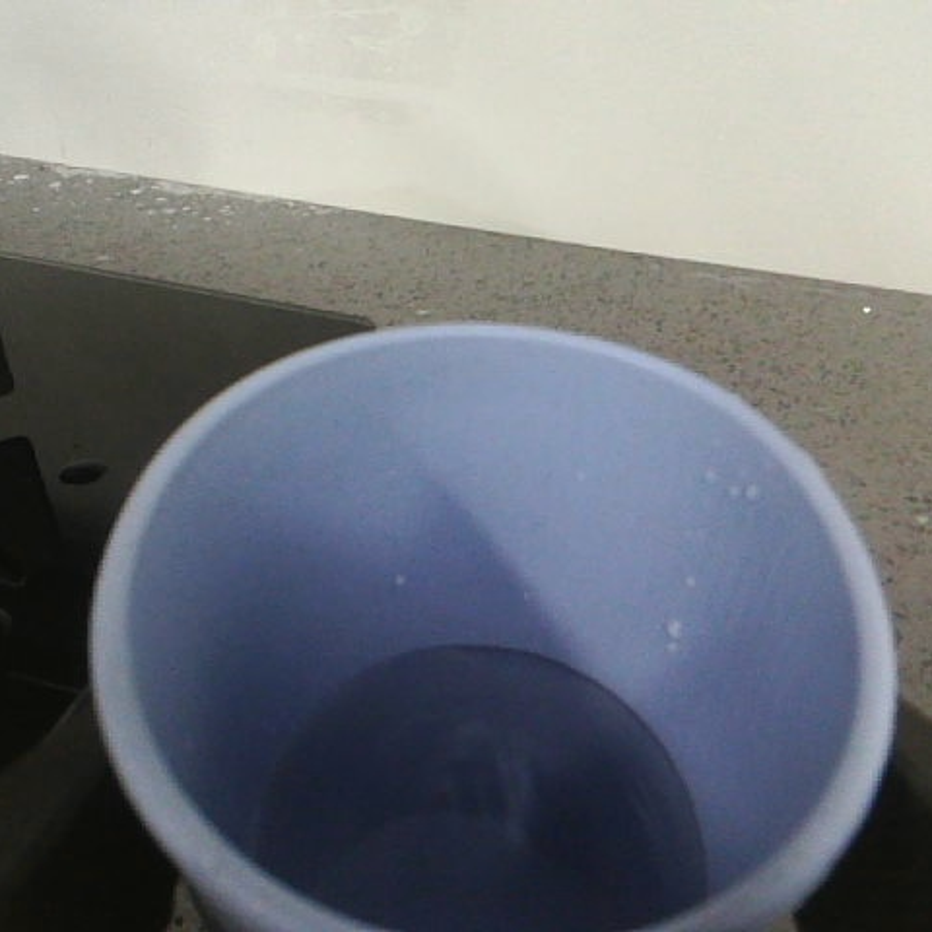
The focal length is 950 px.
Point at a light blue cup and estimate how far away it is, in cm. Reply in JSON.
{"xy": [548, 494], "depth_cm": 11.8}
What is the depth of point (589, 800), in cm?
12.6
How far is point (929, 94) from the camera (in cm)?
34.2
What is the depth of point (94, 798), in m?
0.08
